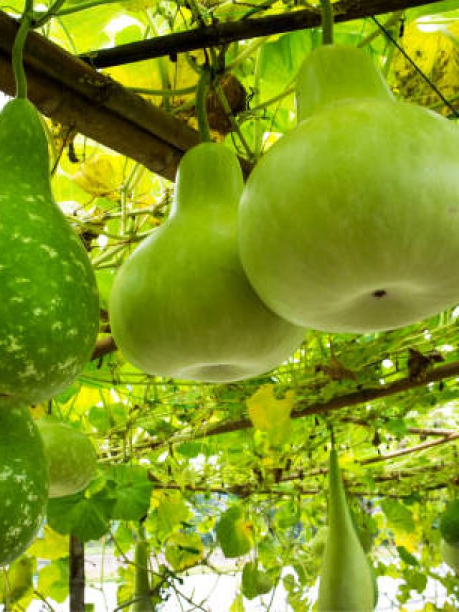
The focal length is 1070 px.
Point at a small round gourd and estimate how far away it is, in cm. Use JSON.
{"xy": [67, 458], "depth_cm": 192.0}
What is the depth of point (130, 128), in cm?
133.1
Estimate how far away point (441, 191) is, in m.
1.04
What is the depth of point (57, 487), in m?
1.95
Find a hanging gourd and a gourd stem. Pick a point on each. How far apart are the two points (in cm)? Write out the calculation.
Hanging gourd: at (198, 286), depth ~ 115.3 cm
Gourd stem: at (202, 105), depth ~ 125.1 cm
Difference across the image ~ 21.4 cm
Depth difference = 125.1 - 115.3 = 9.8 cm
Total distance = sqrt(difference across the image**2 + depth difference**2) = sqrt(21.4**2 + 9.8**2) = 23.5 cm
